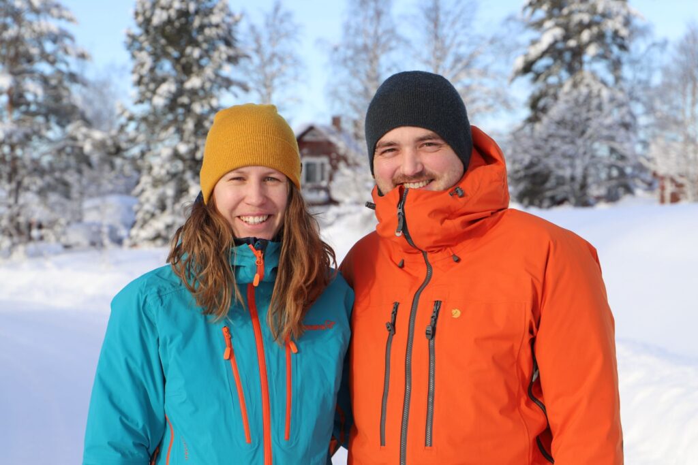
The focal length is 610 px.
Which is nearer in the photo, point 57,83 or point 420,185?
point 420,185

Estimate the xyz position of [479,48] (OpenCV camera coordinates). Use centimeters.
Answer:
(364, -513, 1692)

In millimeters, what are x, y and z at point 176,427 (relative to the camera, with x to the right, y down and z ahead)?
(-534, 602, 1875)

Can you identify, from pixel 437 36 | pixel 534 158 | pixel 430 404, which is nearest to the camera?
pixel 430 404

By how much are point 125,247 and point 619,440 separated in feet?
62.1

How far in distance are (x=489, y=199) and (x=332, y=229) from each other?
13520mm

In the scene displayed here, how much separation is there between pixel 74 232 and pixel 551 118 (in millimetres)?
18614

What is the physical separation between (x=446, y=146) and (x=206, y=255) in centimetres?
94

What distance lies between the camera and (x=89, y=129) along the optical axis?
19.7 meters

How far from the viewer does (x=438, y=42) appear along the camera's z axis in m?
17.1

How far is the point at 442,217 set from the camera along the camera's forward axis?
2039 mm

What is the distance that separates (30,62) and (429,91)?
21034 mm

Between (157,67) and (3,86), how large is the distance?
469cm

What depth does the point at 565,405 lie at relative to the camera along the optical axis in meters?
1.85

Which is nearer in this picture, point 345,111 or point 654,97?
point 345,111

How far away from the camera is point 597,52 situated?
987 inches

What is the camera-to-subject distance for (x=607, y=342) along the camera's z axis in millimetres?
1858

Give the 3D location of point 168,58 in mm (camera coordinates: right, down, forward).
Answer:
(-6081, -5862, 20469)

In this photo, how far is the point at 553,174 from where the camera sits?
2484 cm

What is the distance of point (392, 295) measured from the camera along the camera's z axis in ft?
6.98

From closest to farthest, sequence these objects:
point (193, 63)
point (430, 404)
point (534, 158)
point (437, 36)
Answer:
point (430, 404), point (437, 36), point (193, 63), point (534, 158)

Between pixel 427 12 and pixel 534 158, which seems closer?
pixel 427 12

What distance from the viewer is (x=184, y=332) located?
1.91m
